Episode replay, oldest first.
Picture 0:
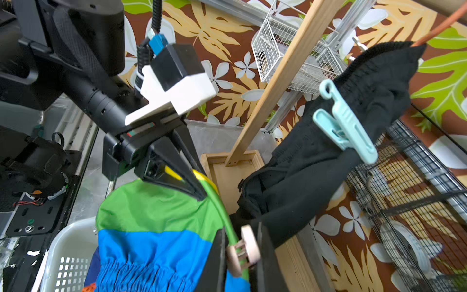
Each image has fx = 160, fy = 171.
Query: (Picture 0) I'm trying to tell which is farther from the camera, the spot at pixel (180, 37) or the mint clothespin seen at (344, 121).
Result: the spot at pixel (180, 37)
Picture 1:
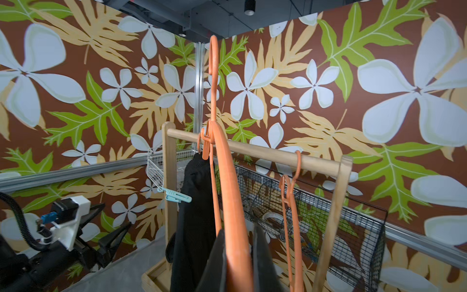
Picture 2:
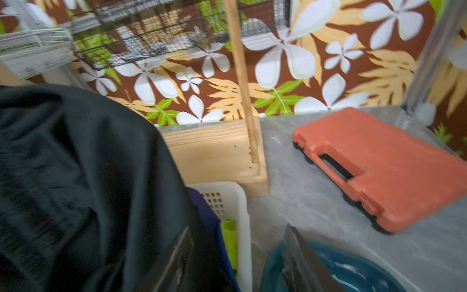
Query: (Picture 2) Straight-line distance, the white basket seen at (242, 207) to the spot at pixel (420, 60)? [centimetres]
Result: 62.6 centimetres
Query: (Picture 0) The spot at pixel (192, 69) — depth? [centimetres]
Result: 13.3 centimetres
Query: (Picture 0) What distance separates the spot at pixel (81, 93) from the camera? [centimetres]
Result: 17.9 centimetres
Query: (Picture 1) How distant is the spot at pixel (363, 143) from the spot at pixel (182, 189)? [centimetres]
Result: 51.3 centimetres
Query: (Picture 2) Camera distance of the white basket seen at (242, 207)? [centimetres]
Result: 25.7 centimetres
